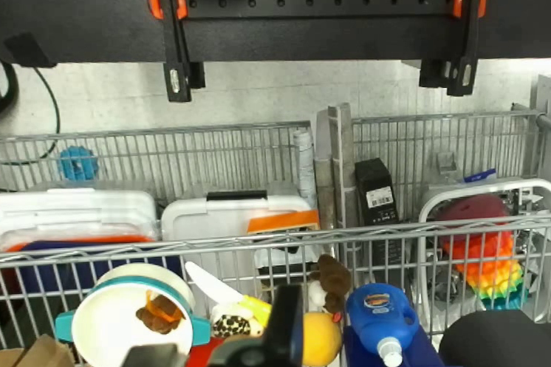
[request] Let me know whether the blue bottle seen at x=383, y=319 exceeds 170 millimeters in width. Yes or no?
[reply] No.
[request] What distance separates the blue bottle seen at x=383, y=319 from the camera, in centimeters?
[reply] 59.6 centimeters.
